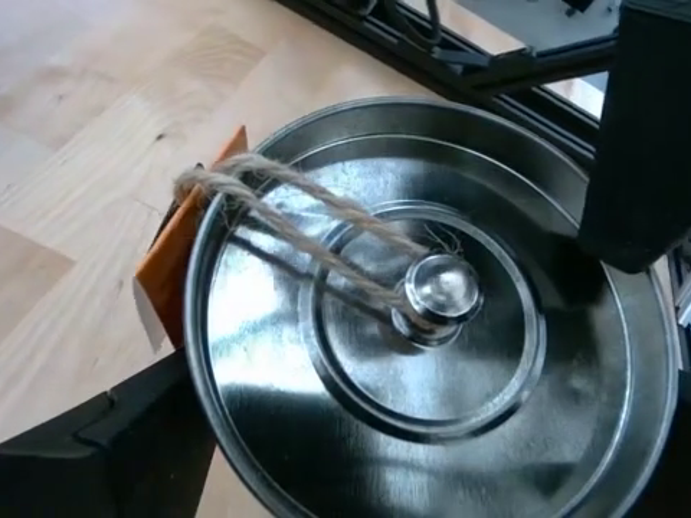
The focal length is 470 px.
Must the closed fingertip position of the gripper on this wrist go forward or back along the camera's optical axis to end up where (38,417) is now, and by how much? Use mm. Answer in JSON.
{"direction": "forward", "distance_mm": 73}

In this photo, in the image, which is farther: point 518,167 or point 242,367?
point 518,167

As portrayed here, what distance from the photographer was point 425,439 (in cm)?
8.1

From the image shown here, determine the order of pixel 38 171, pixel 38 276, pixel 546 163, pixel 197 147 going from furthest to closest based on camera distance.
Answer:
pixel 197 147, pixel 38 171, pixel 38 276, pixel 546 163

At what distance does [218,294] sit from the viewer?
8.4 cm

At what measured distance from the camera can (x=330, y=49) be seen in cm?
39.8

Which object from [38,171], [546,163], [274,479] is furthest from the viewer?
[38,171]

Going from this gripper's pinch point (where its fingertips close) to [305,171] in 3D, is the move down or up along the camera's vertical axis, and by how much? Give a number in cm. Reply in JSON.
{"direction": "up", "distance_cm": 3.9}

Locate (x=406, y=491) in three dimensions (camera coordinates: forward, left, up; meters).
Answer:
(0.077, -0.010, -0.039)

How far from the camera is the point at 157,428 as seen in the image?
0.07m

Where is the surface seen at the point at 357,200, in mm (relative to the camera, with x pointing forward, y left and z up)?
(100, -3, 12)

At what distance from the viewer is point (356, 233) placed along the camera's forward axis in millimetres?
96

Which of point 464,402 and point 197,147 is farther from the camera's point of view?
point 197,147

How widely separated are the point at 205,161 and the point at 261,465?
0.789 ft

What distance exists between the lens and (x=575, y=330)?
92 mm

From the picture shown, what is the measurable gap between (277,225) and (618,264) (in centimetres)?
6.1

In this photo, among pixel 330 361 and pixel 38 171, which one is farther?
pixel 38 171

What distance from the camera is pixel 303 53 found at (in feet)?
1.25

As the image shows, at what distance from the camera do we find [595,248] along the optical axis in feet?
0.27

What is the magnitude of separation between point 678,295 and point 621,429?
1.254ft

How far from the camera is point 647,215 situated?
0.08 meters

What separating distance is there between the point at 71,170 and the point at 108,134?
34mm

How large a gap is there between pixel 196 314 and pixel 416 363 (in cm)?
4.1

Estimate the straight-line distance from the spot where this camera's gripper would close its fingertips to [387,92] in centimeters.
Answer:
32.5

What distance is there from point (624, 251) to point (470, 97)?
356 mm

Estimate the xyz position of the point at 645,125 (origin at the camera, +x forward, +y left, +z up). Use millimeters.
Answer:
(73, -47, 21)

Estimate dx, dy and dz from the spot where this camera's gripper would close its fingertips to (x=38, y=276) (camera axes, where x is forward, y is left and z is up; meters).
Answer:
(0.103, 0.151, 0.012)
